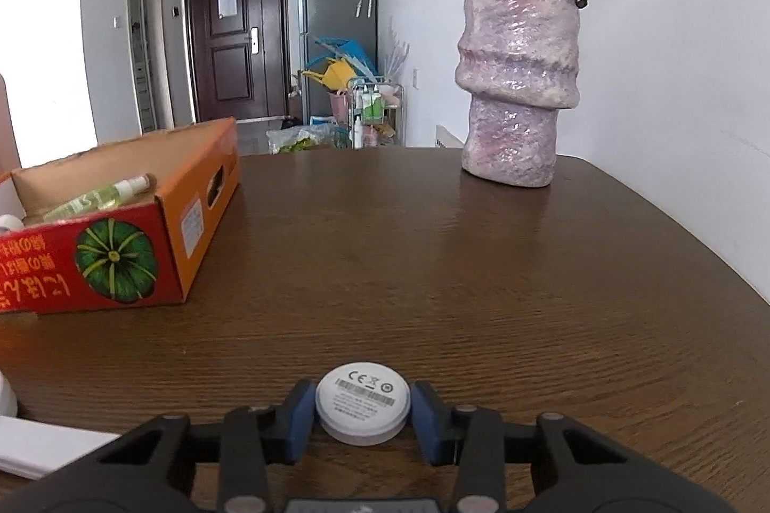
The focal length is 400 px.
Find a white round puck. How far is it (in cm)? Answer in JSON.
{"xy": [363, 399], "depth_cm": 14.0}
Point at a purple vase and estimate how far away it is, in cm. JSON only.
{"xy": [517, 48], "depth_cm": 29.6}
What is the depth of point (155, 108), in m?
3.148
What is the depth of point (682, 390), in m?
0.164
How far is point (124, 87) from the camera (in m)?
2.419
